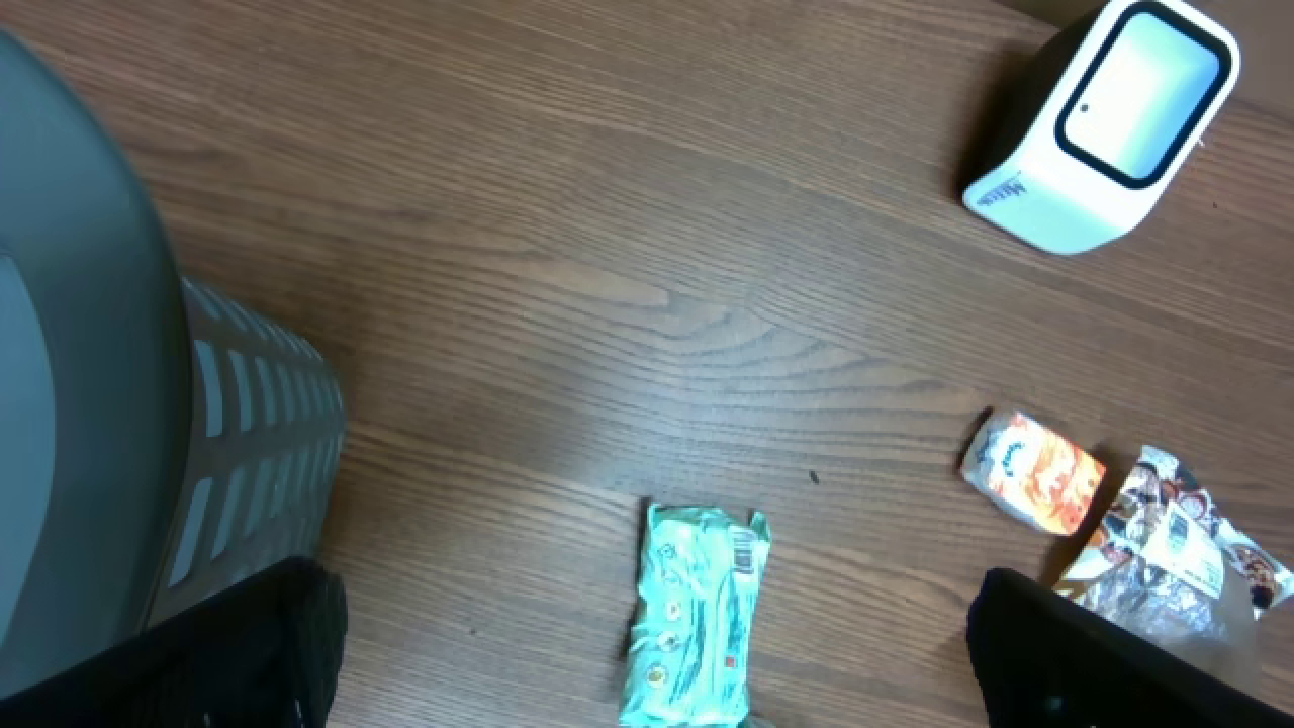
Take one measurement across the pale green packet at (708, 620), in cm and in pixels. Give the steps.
Real size ≈ 6.3 cm
Endpoints: (637, 612), (750, 626)
Size in the image = √((750 − 637)² + (626 − 612)²) = 114 px
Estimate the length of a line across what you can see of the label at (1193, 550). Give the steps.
Real size ≈ 3.5 cm
Endpoints: (1178, 577), (1204, 531)
Size in the image = √((1204 − 1178)² + (577 − 531)²) = 53 px
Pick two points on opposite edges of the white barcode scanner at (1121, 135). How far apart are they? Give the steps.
Real size ≈ 10.3 cm
Endpoints: (1027, 72), (1175, 171)
Size in the image = √((1175 − 1027)² + (171 − 72)²) = 178 px
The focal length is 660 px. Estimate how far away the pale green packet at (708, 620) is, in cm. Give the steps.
Depth = focal length × real size / size in the image = 660 × 6.3 / 114 = 36.5 cm
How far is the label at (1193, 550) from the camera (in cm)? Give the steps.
Depth = focal length × real size / size in the image = 660 × 3.5 / 53 = 43.6 cm
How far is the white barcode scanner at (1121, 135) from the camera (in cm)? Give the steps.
Depth = focal length × real size / size in the image = 660 × 10.3 / 178 = 38.2 cm
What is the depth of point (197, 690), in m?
0.069
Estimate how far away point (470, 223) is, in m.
0.379
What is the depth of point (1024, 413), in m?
0.410
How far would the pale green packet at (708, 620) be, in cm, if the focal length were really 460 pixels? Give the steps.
Depth = focal length × real size / size in the image = 460 × 6.3 / 114 = 25.4 cm
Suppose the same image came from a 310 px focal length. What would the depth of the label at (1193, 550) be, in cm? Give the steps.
Depth = focal length × real size / size in the image = 310 × 3.5 / 53 = 20.5 cm
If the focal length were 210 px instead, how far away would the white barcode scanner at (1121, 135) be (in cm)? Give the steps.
Depth = focal length × real size / size in the image = 210 × 10.3 / 178 = 12.2 cm
